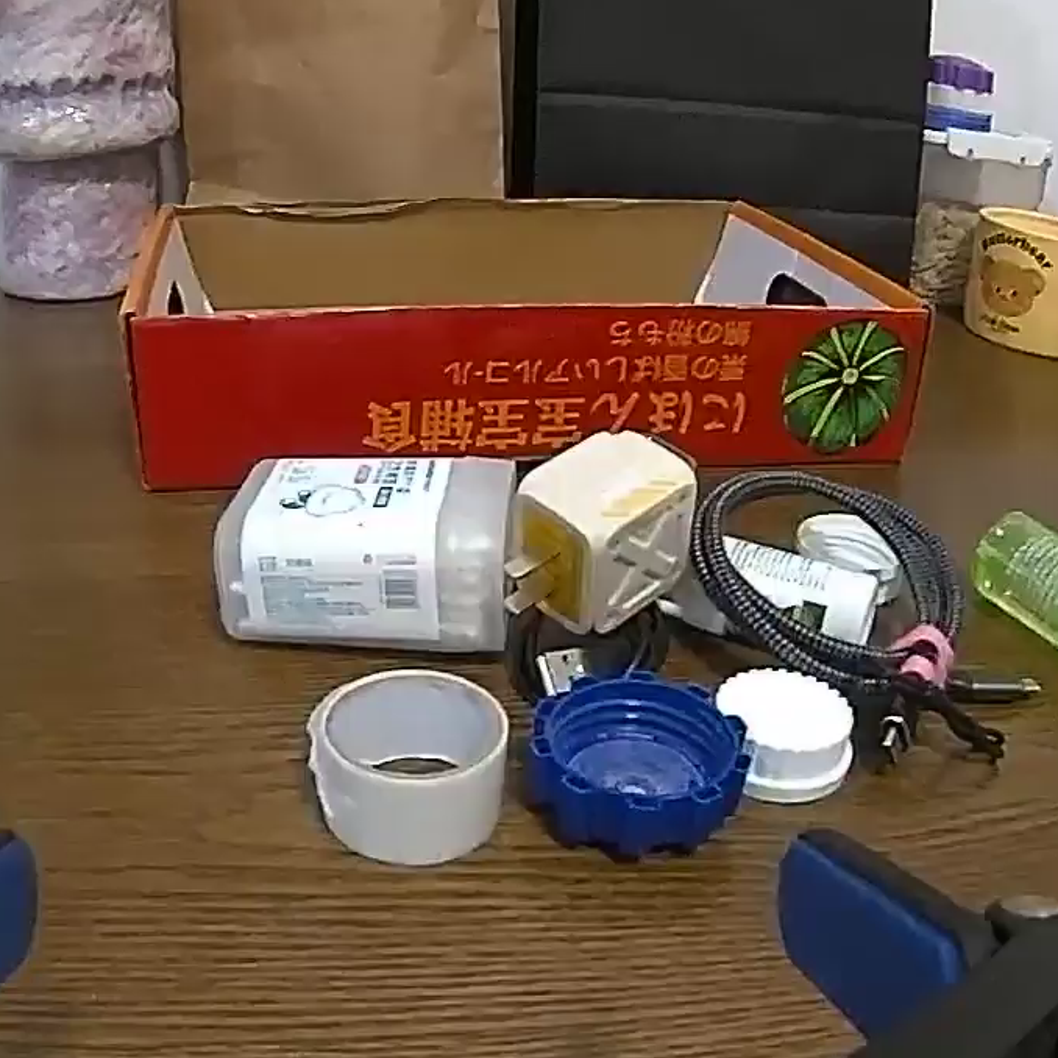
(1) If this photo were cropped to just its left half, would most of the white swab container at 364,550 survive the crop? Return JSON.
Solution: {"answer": "yes"}
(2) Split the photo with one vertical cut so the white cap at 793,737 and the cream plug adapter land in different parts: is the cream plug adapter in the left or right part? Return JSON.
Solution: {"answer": "left"}
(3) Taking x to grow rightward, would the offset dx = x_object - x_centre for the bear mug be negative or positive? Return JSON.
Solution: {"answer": "positive"}
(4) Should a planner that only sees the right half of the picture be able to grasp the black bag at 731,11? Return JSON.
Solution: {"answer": "yes"}
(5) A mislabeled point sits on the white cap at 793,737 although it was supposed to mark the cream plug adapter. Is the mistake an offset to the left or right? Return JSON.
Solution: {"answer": "right"}
